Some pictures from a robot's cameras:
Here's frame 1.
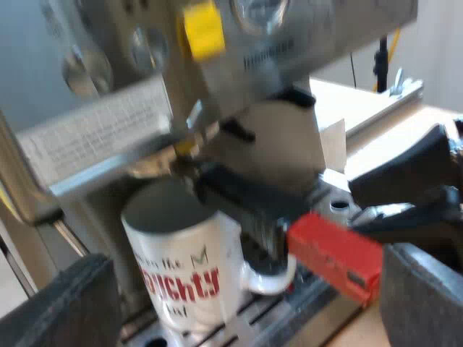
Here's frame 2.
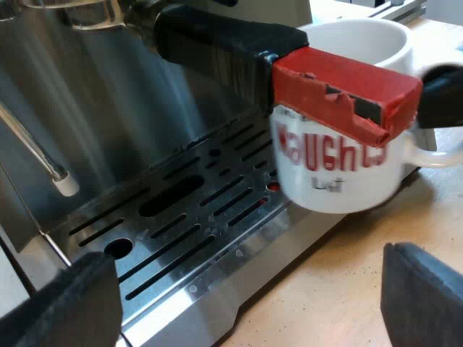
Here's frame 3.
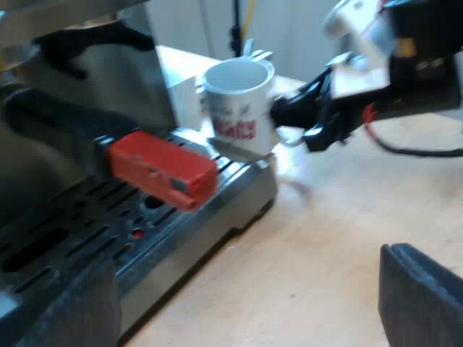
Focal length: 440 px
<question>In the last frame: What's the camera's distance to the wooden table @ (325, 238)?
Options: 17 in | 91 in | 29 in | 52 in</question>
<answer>17 in</answer>
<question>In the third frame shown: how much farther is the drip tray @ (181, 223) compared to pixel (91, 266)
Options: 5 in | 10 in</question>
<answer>10 in</answer>
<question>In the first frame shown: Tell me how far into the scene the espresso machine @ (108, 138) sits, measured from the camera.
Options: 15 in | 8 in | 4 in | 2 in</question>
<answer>8 in</answer>
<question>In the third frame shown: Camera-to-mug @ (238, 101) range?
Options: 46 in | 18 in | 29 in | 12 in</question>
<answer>18 in</answer>
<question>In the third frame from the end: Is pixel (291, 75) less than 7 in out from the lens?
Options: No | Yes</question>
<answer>No</answer>
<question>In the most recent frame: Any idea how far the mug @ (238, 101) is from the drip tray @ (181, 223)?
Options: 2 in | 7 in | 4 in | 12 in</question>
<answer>7 in</answer>
